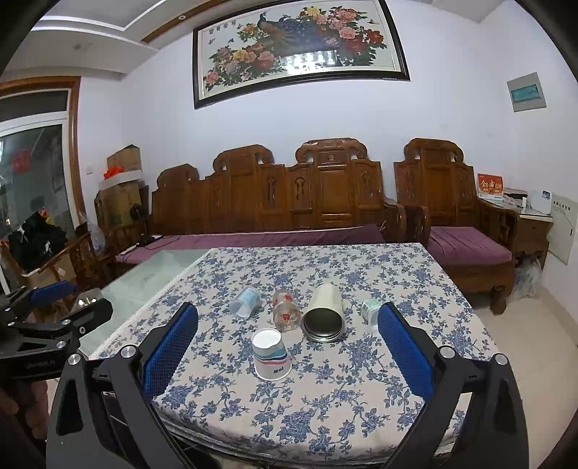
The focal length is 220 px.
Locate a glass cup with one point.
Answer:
(285,311)

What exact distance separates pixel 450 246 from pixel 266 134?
1.496 metres

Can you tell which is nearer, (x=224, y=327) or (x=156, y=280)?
(x=224, y=327)

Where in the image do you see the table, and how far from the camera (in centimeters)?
[361, 414], 26.1 centimeters

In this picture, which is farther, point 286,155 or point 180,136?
point 180,136

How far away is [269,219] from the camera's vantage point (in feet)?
5.499

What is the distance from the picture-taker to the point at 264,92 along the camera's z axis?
58.28 inches

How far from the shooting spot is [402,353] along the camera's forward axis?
8.3 cm

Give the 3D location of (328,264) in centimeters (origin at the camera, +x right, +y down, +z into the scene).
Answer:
(14.6, 7.5, 79.3)

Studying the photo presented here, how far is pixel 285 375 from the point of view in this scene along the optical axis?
363 millimetres

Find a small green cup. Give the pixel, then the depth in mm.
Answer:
[369, 309], 456 mm

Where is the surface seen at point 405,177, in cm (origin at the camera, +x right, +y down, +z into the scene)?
(85.8, -47.8, 140.5)

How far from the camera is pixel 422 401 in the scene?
0.249 meters

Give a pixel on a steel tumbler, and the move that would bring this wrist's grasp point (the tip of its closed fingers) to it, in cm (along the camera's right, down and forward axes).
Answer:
(324, 313), offset (7.7, 11.4, 32.9)

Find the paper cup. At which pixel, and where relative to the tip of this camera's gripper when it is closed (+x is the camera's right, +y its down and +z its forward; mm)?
(271, 355), offset (-29, 154, 215)

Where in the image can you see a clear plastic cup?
[245, 302]

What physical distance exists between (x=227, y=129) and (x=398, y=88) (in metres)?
1.425

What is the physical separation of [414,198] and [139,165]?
2.654 m

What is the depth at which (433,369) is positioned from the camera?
0.195 feet

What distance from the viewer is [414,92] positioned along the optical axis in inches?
47.45

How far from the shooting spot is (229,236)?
1652 millimetres

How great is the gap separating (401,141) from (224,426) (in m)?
1.806

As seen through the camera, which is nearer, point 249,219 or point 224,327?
point 224,327
